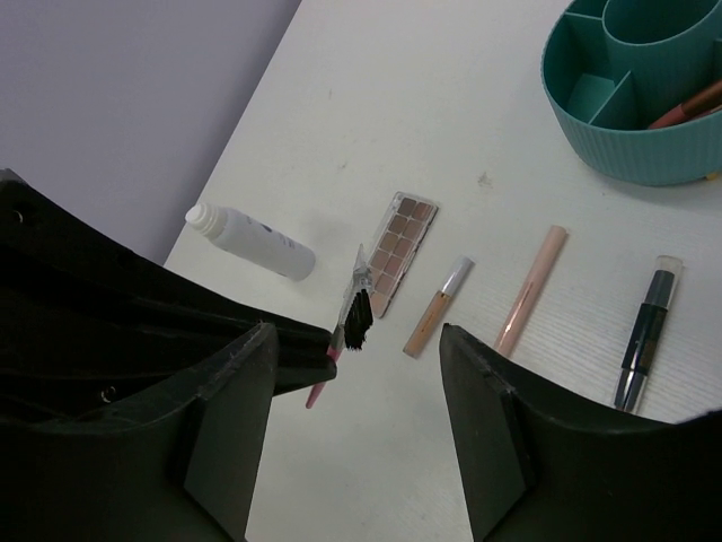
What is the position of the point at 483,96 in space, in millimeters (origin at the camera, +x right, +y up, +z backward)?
(133, 181, -464)

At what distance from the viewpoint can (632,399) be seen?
29.9 cm

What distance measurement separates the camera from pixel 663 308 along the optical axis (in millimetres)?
304

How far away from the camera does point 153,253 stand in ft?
2.502

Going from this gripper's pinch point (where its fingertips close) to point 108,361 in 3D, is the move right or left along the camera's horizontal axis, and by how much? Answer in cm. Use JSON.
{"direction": "left", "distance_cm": 7.4}

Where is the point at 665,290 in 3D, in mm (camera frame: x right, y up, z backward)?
(215, -15, -307)

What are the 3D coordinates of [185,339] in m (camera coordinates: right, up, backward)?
(-0.058, -0.023, -0.149)

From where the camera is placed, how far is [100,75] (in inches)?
24.59

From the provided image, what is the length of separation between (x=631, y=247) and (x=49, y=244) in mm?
366

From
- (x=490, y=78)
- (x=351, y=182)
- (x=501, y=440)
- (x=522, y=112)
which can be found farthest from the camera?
(x=351, y=182)

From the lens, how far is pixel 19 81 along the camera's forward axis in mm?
568

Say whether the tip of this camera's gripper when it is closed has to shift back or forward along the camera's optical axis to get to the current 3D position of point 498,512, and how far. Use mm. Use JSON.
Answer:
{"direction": "back", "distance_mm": 65}

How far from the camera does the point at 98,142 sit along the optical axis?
651 mm

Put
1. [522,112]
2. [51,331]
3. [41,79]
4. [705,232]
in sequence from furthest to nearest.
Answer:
[41,79], [522,112], [705,232], [51,331]

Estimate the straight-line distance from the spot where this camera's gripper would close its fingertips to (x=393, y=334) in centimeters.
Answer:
29.4

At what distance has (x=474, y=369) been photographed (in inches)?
3.94

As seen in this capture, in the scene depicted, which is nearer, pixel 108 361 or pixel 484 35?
pixel 108 361

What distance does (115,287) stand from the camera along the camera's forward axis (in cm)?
14.4

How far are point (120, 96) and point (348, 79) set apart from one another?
34.0 centimetres

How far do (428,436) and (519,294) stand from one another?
14.5 centimetres

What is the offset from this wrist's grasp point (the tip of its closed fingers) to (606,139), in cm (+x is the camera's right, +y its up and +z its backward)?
(16.3, 10.6, -13.9)

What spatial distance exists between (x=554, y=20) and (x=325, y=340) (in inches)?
17.31

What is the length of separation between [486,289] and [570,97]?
0.177 meters

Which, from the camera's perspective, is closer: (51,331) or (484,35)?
(51,331)

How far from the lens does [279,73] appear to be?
0.719 metres

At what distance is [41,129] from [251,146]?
0.927 feet

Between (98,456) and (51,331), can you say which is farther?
(51,331)
